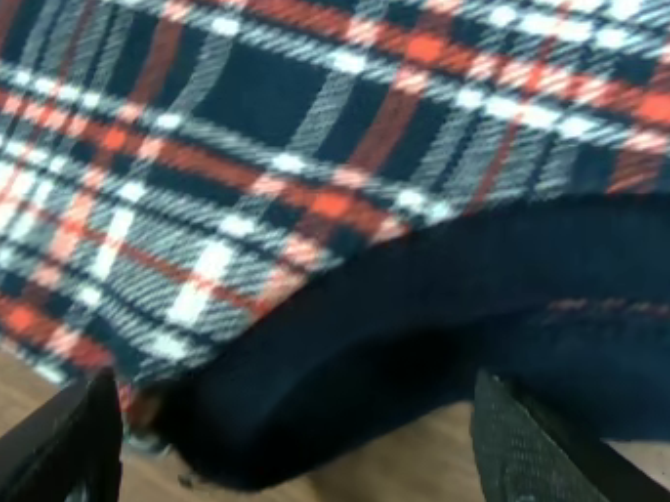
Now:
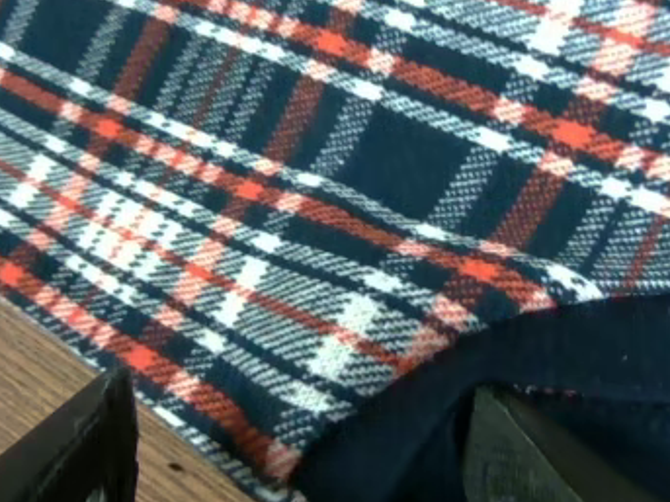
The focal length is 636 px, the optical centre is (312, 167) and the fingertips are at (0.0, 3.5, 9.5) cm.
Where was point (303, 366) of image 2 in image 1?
[161, 315]
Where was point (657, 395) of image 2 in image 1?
[508, 305]
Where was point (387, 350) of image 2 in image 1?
[241, 294]
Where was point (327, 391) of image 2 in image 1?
[184, 339]
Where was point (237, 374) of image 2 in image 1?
[108, 327]
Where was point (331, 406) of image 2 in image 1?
[188, 354]
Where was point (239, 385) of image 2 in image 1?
[111, 338]
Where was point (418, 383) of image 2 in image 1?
[275, 324]
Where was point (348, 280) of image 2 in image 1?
[203, 226]
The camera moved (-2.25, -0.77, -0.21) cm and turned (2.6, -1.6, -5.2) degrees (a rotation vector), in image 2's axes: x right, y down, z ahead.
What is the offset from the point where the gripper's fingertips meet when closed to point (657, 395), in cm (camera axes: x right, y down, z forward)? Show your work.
Match in image 1: (508, 305)
Lens distortion: small
Corrected for the turn = (508, 305) rotated by (-2.6, 1.6, 5.2) degrees = (515, 355)
Shift in x = 515 − 657 = -142 px
Pixels from centre = 515 − 312 = 203 px
Depth = (focal length × move right − pixels from centre × move ahead) ÷ shift = (636 × (-2.25) − 203 × (-0.21)) ÷ (-142) = (-1431 − (-42.63)) ÷ (-142) = -1388.37 ÷ (-142) = 9.8 cm
Right of the camera = (x − centre x) × depth ÷ focal length = (657 − 312) × 9.8 ÷ 636 = 5.3 cm
Down from the camera = (y − centre y) × depth ÷ focal length = (395 − 167) × 9.8 ÷ 636 = 3.5 cm
From the fingertips = (right, down, depth) − fingertips = (5.3, 3.5, 9.8) − (0.0, 3.5, 9.5) = (5.3, 0.0, 0.3) cm
Would closing now pinch that exact spot? no
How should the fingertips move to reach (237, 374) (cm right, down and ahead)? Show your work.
Match in image 1: (108, 327)
Lens distortion: small
Corrected for the turn = (108, 327) rotated by (-2.6, 1.6, 5.2) degrees = (110, 338)
Shift in x = 110 − 237 = -127 px
Pixels from centre = 110 − 312 = -202 px
Depth = (focal length × move right − pixels from centre × move ahead) ÷ shift = (636 × (-2.25) − (-202) × (-0.21)) ÷ (-127) = (-1431 − 42.42) ÷ (-127) = -1473.42 ÷ (-127) = 11.6 cm
Right of the camera = (x − centre x) × depth ÷ focal length = (237 − 312) × 11.6 ÷ 636 = -1.4 cm
Down from the camera = (y − centre y) × depth ÷ focal length = (374 − 167) × 11.6 ÷ 636 = 3.8 cm
From the fingertips = (right, down, depth) − fingertips = (-1.4, 3.8, 11.6) − (0.0, 3.5, 9.5) = (-1.4, 0.3, 2.1) cm
Would closing now pinch that exact spot? no
